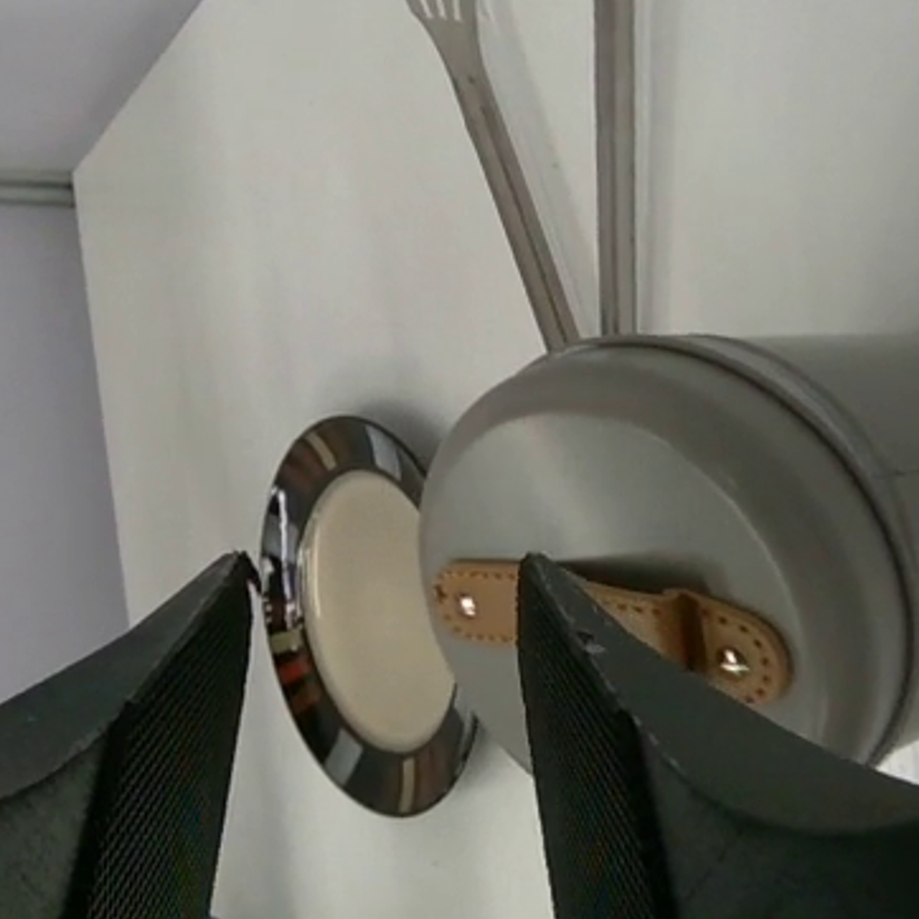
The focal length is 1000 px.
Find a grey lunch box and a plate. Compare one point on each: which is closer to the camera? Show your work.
Grey lunch box: pixel (861, 498), depth ~ 17.7 cm
Plate: pixel (316, 661), depth ~ 62.1 cm
Depths: 17.7 < 62.1
Closer to the camera: grey lunch box
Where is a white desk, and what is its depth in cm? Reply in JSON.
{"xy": [912, 92], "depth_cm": 30.9}
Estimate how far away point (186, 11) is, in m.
0.768
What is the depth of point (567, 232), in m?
0.438
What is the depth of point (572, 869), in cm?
9.7
